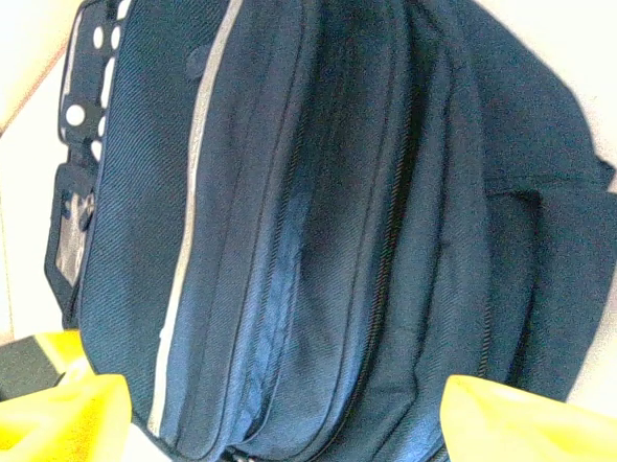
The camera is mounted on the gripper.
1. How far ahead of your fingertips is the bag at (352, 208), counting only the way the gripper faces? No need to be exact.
7 cm
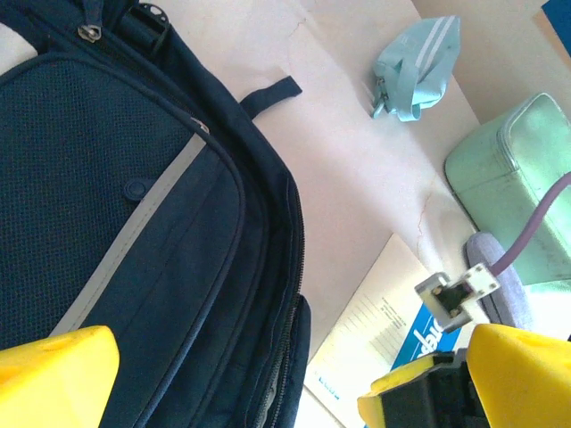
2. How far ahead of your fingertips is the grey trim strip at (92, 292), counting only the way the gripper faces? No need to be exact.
7 cm
